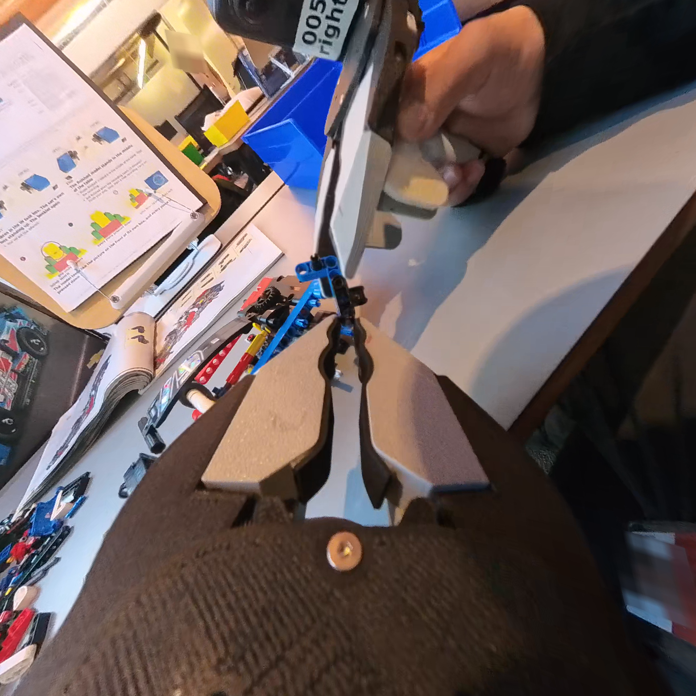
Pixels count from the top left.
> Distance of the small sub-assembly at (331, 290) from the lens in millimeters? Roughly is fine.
156 millimeters
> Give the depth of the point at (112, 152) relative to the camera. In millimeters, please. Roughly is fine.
486 millimeters
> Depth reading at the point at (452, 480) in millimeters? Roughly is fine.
65 millimeters
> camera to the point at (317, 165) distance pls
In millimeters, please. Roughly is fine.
358 millimeters
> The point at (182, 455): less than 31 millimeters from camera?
no
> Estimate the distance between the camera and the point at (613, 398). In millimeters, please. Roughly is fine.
213 millimeters
